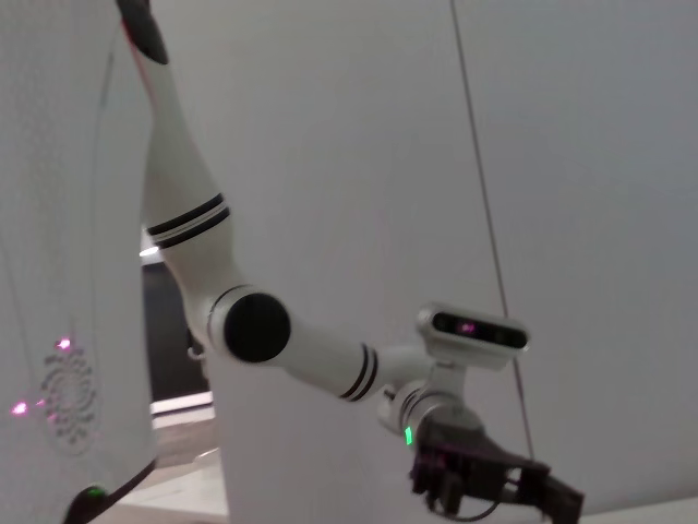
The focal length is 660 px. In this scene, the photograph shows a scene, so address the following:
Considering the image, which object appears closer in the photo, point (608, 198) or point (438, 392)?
point (438, 392)

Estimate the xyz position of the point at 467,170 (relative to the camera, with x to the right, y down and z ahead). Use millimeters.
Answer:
(136, -114, 808)

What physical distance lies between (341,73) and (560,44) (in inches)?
10.53

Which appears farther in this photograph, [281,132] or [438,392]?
[281,132]

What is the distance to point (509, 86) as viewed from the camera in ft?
2.658

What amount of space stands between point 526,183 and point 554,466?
342mm

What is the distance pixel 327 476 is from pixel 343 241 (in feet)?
0.932

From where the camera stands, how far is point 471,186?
2.648ft

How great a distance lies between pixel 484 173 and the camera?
808 mm

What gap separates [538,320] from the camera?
80.2 centimetres

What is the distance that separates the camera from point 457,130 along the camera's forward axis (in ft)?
2.656

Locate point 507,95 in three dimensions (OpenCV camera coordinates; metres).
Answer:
(0.184, -0.205, 0.810)

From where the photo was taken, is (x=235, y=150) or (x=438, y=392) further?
(x=235, y=150)

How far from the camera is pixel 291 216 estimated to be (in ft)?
2.663

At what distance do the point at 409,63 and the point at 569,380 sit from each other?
0.431m

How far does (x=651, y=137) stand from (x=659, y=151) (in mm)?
19

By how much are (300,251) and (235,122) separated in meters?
0.179

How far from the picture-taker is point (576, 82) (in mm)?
809

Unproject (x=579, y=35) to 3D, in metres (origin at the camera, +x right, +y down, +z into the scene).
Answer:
(0.271, -0.277, 0.810)

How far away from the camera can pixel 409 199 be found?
0.808m

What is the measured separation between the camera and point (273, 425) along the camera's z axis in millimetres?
799
